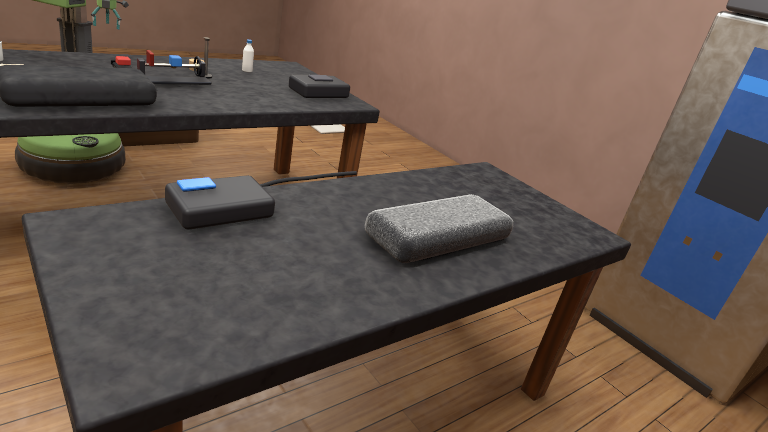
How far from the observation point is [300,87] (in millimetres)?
2832

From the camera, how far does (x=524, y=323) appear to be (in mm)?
2725

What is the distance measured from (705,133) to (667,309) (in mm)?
870

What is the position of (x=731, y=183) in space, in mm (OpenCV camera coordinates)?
(1525, -143, 2285)

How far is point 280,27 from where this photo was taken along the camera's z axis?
22.819 ft

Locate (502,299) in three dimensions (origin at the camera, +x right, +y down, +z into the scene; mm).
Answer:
(355, 250, 1561)

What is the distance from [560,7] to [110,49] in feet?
15.815

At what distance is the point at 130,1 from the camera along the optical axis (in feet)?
18.988

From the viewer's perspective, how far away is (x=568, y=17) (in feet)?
12.029

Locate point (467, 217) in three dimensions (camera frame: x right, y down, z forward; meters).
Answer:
(0.270, 0.005, 1.681)

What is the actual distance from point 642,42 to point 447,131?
6.026 ft

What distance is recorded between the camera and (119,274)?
4.076 ft

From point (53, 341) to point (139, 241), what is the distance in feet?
1.260

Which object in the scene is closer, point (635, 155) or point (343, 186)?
point (343, 186)

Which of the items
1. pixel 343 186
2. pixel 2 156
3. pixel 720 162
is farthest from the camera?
pixel 2 156

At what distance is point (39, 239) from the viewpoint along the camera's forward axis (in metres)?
1.302

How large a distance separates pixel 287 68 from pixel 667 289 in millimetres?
2532

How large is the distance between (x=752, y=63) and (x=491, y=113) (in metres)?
2.268

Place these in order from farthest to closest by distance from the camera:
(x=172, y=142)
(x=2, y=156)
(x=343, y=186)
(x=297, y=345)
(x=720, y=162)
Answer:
(x=172, y=142) → (x=2, y=156) → (x=720, y=162) → (x=343, y=186) → (x=297, y=345)

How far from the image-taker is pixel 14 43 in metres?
5.334

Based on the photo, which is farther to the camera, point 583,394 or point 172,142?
point 172,142

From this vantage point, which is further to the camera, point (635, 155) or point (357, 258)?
point (635, 155)

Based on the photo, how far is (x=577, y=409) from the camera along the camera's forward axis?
224.3 cm
